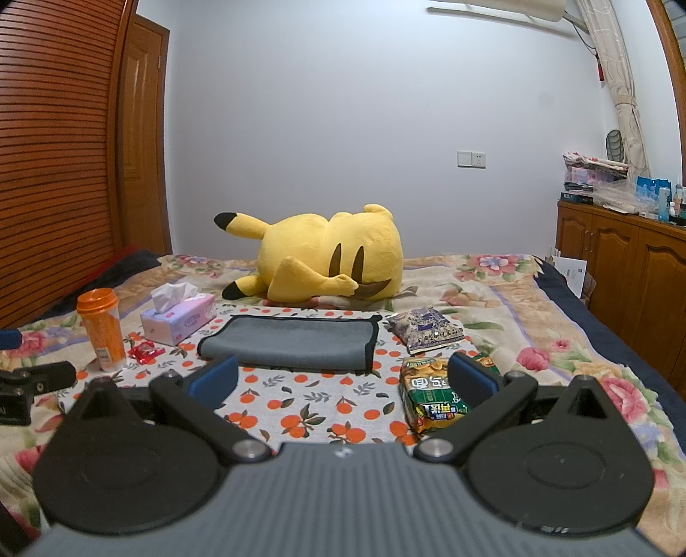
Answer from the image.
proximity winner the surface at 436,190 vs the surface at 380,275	the surface at 380,275
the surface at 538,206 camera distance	1.6 m
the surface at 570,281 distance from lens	1.4 m
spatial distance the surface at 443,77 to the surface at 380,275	1.5 m
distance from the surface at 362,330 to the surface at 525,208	1.6 m
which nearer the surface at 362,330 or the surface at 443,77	the surface at 362,330
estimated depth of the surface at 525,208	1.6 m
